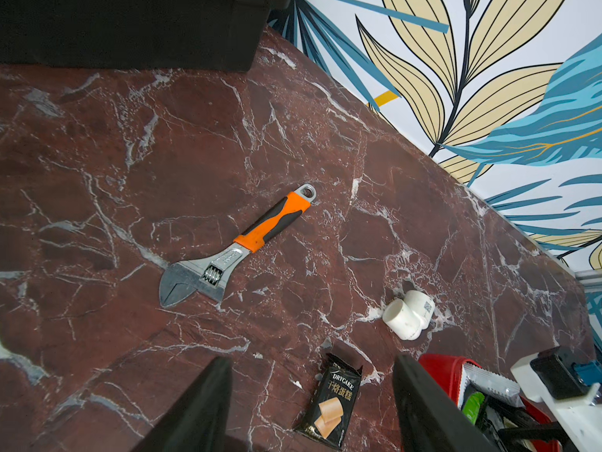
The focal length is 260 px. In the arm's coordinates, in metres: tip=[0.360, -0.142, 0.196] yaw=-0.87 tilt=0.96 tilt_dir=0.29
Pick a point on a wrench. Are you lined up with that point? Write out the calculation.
Wrench: pixel (237, 245)
Going straight down, the gripper lands at: (214, 345)
Offset right in the picture ≈ 0.010 m
Offset up in the picture ≈ 0.087 m
Picture right, in the arm's axes = (cos(yaw), sin(yaw)) = (cos(-0.87), sin(-0.87)) = (0.645, -0.764)
Picture up, in the arm's axes = (-sin(yaw), cos(yaw)) = (0.764, 0.645)
Move = offset right * picture right + offset up * picture up = 0.010 * (0.645, -0.764) + 0.087 * (0.764, 0.645) = (0.073, 0.048) m
Target = tip + move = (0.360, -0.142) + (0.073, 0.048) = (0.433, -0.094) m
Length of the move = sqrt(0.073^2 + 0.048^2) = 0.087 m
Lined up (within 0.02 m)? 0.087 >= 0.02, so no
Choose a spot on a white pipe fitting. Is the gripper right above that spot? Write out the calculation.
White pipe fitting: pixel (410, 315)
Going straight down, the gripper lands at: (214, 345)
Offset right in the picture ≈ 0.215 m
Offset up in the picture ≈ 0.027 m
Picture right, in the arm's axes = (cos(yaw), sin(yaw)) = (cos(-0.87), sin(-0.87)) = (0.645, -0.764)
Picture up, in the arm's axes = (-sin(yaw), cos(yaw)) = (0.764, 0.645)
Move = offset right * picture right + offset up * picture up = 0.215 * (0.645, -0.764) + 0.027 * (0.764, 0.645) = (0.159, -0.147) m
Target = tip + move = (0.360, -0.142) + (0.159, -0.147) = (0.519, -0.289) m
Length of the move = sqrt(0.159^2 + (-0.147)^2) = 0.217 m
Lined up (within 0.02 m)? 0.217 >= 0.02, so no
